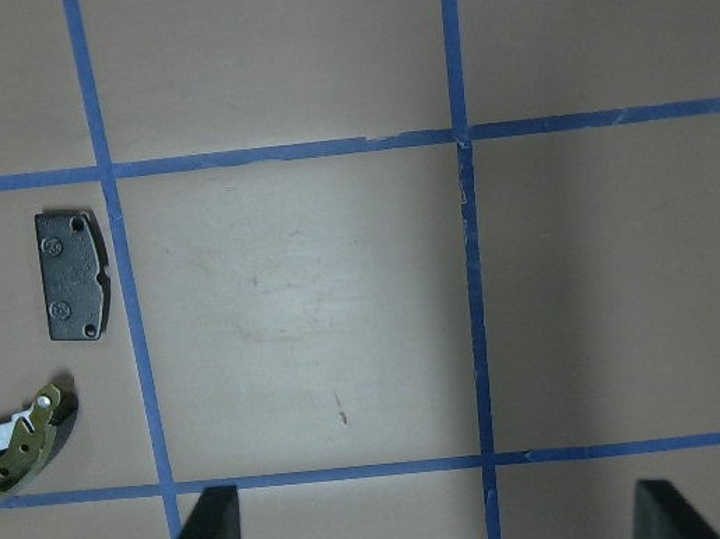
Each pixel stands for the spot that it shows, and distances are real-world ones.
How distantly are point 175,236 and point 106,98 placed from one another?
0.100 meters

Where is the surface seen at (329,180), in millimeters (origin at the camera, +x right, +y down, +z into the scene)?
(-21, -60, 437)

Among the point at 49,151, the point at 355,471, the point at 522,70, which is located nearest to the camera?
the point at 522,70

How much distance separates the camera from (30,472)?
46.8 centimetres

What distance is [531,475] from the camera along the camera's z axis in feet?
1.575

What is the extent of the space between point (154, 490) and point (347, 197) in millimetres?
268

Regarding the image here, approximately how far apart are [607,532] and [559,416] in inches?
4.11

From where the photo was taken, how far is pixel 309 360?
46.7 centimetres

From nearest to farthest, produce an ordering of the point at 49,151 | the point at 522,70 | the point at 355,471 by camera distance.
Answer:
the point at 522,70 < the point at 49,151 < the point at 355,471

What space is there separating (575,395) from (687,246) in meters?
0.130

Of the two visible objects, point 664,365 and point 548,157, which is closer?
point 548,157

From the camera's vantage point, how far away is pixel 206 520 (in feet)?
0.422

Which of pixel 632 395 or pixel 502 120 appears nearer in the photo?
pixel 502 120

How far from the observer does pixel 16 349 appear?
0.475m

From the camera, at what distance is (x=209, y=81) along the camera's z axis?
1.397ft

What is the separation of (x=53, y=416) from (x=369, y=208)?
266 millimetres

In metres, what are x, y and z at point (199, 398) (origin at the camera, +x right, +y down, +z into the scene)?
(-0.117, 0.094, 0.478)

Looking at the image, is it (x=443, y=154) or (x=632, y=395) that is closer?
(x=443, y=154)

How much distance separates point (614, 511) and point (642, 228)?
21.7cm

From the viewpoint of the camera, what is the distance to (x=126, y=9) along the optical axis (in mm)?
418

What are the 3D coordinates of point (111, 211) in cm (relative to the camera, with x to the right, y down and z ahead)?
(-17.0, -4.0, 44.9)

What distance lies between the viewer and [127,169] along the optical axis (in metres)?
0.442

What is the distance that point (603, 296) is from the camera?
0.447 meters
